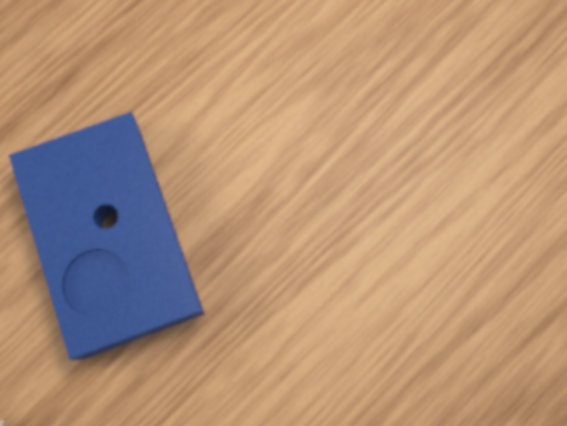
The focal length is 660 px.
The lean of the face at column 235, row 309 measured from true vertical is 90 deg.
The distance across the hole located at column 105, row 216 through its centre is 14 mm.
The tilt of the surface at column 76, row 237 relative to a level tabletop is 0 deg.
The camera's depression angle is 76 deg.
